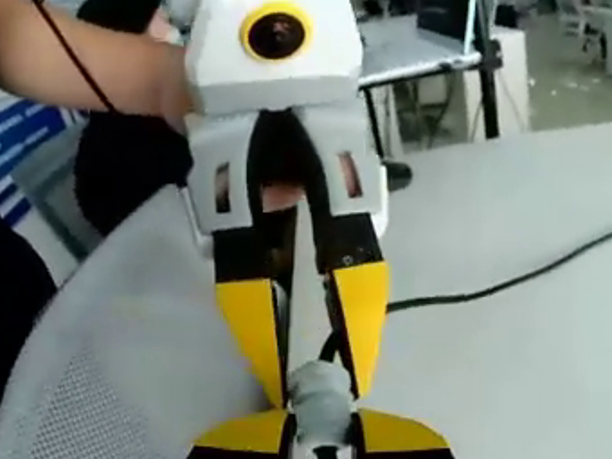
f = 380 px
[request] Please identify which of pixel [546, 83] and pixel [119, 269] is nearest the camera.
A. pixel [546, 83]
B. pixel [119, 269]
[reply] B
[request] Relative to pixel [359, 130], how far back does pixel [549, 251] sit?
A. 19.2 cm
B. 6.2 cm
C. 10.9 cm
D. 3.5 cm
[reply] A
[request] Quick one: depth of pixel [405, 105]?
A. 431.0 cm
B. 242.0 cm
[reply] B
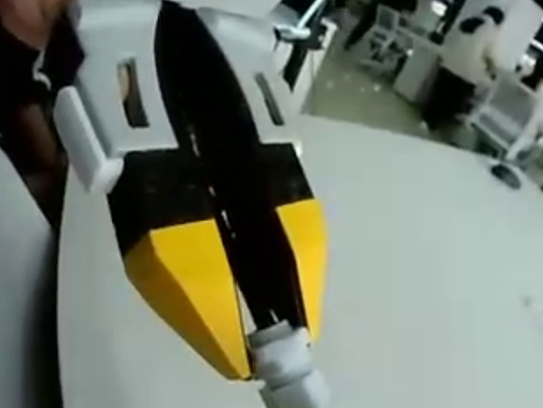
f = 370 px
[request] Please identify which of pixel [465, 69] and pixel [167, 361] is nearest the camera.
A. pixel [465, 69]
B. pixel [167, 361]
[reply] B
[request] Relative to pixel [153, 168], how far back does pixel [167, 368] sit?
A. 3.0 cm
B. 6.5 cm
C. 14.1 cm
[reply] C
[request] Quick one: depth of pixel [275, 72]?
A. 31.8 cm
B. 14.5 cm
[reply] B
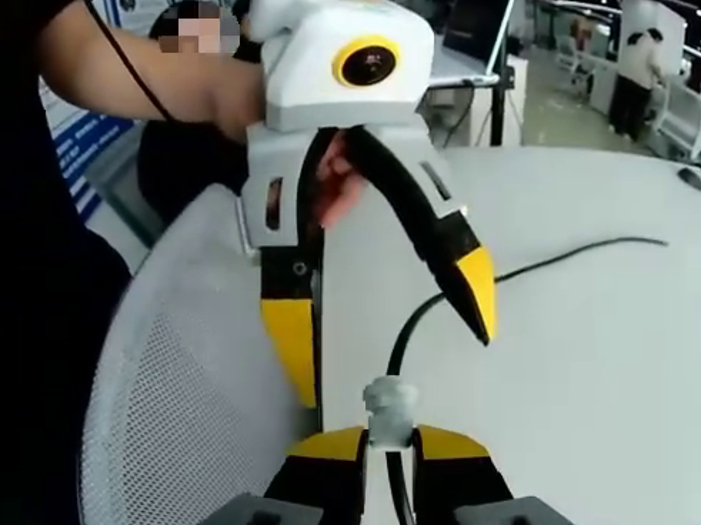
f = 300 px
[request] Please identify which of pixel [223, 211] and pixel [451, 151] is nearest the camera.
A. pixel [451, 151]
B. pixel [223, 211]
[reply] B
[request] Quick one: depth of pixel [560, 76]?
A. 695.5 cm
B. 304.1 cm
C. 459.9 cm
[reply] B
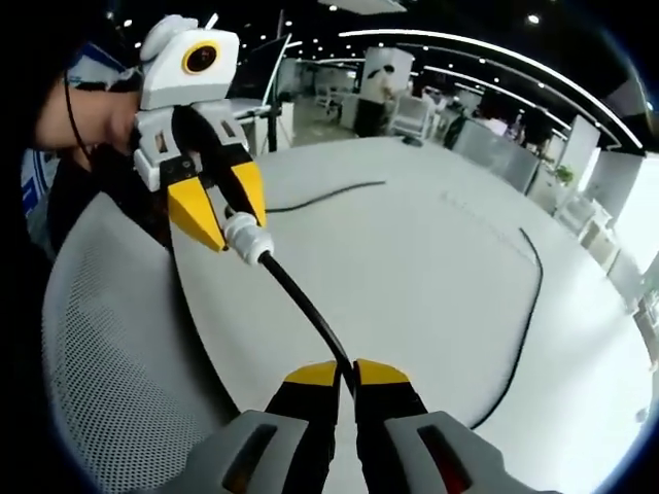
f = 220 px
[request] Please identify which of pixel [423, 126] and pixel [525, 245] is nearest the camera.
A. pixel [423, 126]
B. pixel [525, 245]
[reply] B
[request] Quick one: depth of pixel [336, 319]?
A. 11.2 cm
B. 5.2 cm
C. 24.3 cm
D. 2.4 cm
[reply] C
